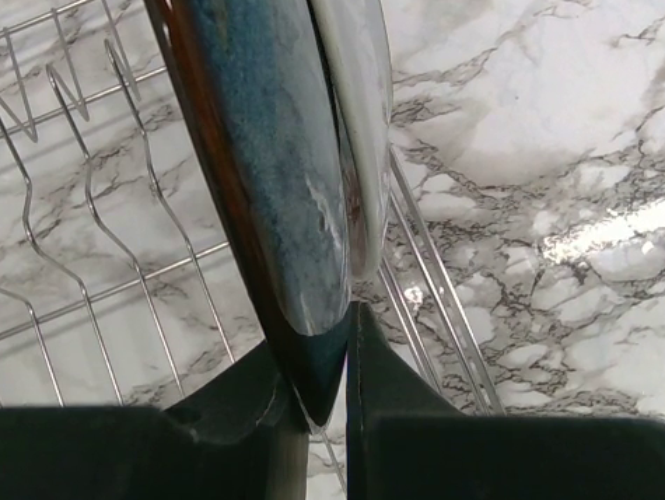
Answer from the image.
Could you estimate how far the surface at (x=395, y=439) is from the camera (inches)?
1.4
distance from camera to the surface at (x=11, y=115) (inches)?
13.9
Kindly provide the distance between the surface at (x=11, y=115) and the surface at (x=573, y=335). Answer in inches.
14.3
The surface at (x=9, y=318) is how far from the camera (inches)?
13.3
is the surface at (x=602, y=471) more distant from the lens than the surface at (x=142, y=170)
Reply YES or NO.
NO
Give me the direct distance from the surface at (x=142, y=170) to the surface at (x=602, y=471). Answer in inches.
13.3
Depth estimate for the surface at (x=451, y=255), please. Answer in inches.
11.9
